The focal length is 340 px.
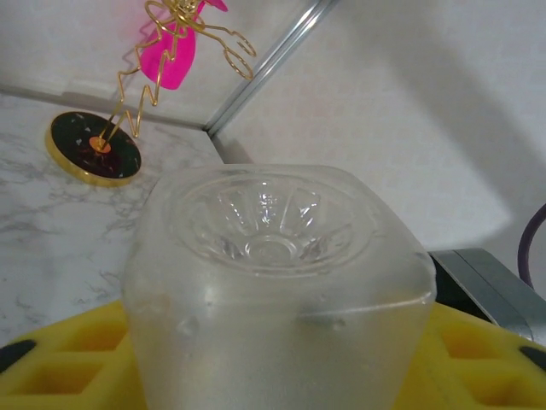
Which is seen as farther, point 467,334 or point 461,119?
point 461,119

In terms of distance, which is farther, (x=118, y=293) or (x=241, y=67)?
(x=241, y=67)

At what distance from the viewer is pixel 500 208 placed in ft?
1.945

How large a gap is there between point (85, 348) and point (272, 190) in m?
0.055

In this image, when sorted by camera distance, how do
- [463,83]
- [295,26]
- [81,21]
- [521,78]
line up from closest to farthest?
[81,21]
[521,78]
[463,83]
[295,26]

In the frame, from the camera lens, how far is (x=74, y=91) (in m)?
0.621

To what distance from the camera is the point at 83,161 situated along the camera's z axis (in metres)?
0.530

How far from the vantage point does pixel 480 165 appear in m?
0.606

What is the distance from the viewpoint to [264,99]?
2.830 feet

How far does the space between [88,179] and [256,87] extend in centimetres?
49.2

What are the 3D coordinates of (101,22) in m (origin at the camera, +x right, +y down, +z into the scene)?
(-0.276, -0.294, 0.537)

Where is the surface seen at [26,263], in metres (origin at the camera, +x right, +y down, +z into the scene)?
(-0.301, 0.073, 0.404)

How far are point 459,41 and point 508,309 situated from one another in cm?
66.8

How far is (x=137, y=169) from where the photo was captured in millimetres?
605

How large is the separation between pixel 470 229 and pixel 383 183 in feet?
0.608

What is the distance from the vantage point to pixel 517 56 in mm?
566

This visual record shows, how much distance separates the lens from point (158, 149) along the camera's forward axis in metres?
0.712

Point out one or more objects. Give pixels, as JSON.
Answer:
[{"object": "frosted clear plastic bottle", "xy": [273, 273]}]
